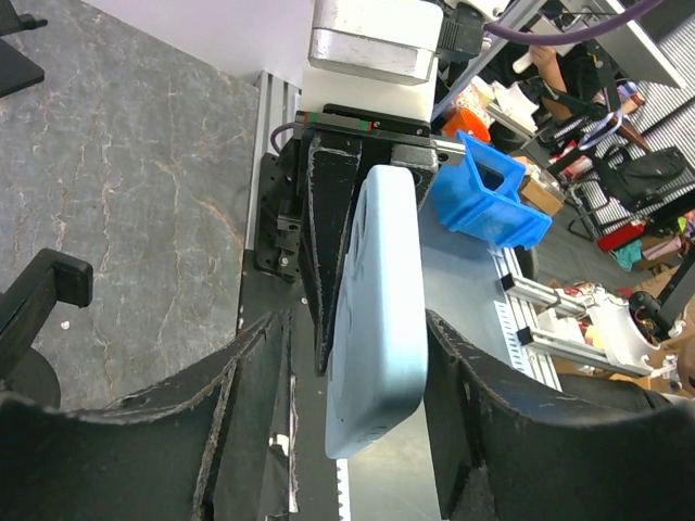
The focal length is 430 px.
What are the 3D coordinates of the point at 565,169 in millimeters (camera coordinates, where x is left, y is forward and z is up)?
(-1908, 3814, 831)

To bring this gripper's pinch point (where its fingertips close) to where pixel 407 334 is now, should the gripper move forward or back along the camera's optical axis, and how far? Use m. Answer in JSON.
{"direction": "back", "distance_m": 0.049}

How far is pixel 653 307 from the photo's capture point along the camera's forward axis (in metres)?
0.840

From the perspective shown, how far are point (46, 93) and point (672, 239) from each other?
429.5 cm

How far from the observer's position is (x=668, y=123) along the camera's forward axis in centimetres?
329.1

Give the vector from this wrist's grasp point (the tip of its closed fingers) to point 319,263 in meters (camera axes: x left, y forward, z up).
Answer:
(0.014, 0.053, 0.018)

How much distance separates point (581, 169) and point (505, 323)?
371.7 cm

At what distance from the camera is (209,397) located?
0.074 metres

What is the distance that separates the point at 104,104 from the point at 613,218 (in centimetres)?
420.3

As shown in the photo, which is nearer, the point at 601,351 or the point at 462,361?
the point at 462,361

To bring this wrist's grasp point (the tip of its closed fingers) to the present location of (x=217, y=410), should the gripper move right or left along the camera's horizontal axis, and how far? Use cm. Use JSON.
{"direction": "left", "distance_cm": 2.3}

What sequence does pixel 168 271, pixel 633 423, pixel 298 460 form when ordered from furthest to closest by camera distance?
pixel 168 271 → pixel 298 460 → pixel 633 423

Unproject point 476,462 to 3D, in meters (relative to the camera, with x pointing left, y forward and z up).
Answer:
(-0.021, 0.073, -0.035)

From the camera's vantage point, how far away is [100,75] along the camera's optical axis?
0.522 meters

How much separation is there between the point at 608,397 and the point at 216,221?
85.0 centimetres

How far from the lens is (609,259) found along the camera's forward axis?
374.2 cm

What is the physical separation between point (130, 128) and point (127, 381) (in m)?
0.308

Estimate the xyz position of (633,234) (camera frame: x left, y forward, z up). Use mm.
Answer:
(-2412, 3632, 232)

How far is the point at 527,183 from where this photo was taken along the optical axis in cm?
302.4

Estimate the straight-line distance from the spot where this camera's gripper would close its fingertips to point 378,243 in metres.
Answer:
0.047

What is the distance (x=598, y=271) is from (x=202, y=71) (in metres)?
3.583

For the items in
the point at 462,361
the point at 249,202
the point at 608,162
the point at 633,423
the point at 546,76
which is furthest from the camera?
the point at 608,162

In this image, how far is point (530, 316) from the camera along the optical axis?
817mm

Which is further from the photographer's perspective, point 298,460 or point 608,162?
point 608,162

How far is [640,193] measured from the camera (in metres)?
3.364

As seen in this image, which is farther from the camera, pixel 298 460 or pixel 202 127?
pixel 202 127

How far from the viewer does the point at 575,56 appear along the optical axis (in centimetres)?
128.8
